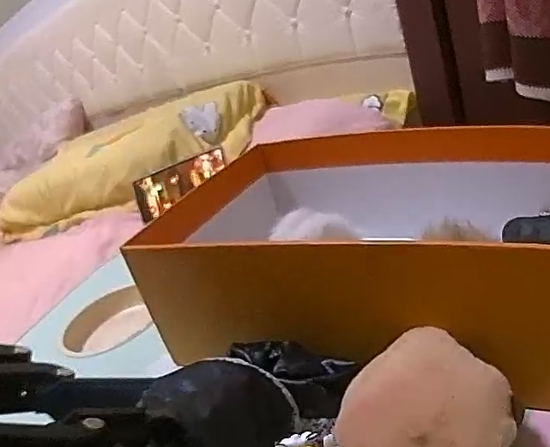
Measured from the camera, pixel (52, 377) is 19.2 centimetres away.
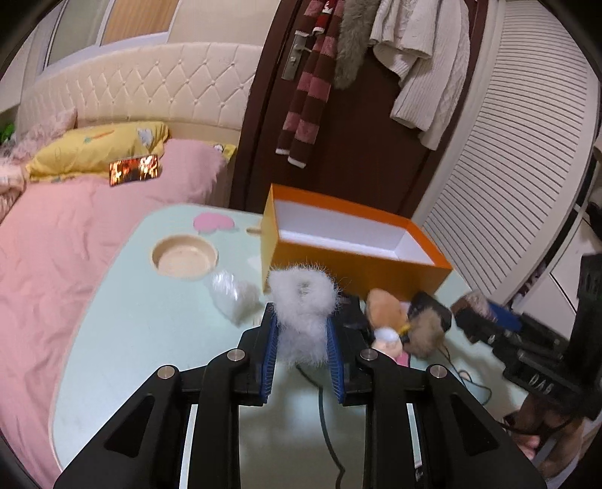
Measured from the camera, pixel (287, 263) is 21.1 centimetres away.
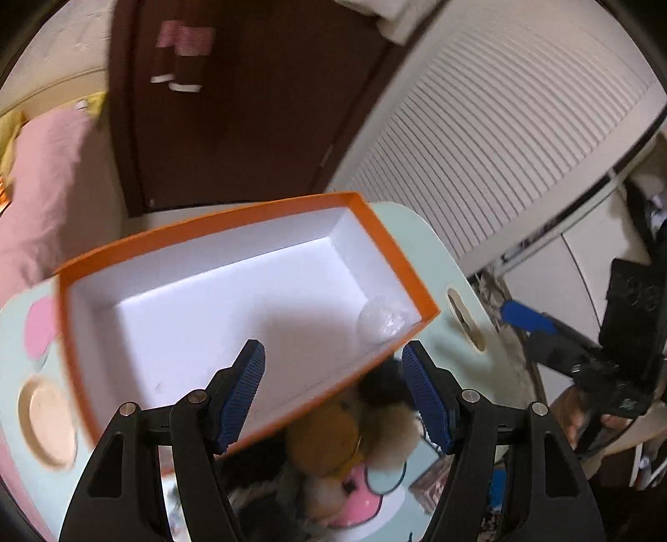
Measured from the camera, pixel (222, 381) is 8.0 centimetres away.
